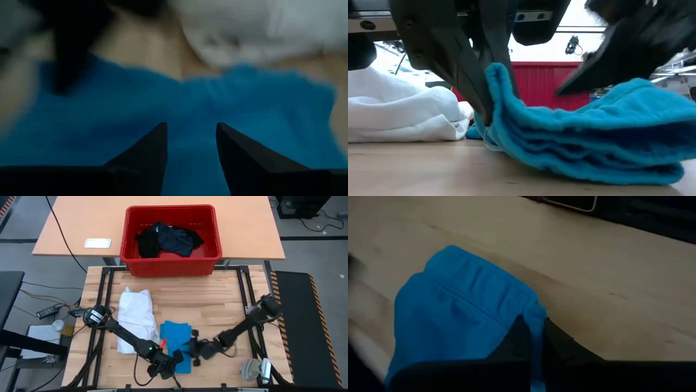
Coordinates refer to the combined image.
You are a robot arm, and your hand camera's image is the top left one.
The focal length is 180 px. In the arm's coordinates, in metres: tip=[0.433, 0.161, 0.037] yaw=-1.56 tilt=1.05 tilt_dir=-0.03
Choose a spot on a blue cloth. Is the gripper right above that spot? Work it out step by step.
Blue cloth: at (190, 109)
Going straight down, the gripper lands at: (183, 158)
Gap right in the picture: about 0.009 m
Gap up in the picture: about 0.052 m
Picture right, in the arm's axes = (cos(yaw), sin(yaw)) = (cos(-1.56), sin(-1.56)) = (0.011, -1.000)
Picture up, in the arm's axes = (-sin(yaw), cos(yaw)) = (1.000, 0.011)
Move = gap right * picture right + gap up * picture up = 0.009 * (0.011, -1.000) + 0.052 * (1.000, 0.011) = (0.052, -0.008) m
Target = tip + move = (0.433, 0.161) + (0.052, -0.008) = (0.485, 0.153) m
Distance to move = sqrt(0.052^2 + (-0.008)^2) = 0.053 m
Lined up (within 0.02 m)? 0.053 >= 0.02, so no
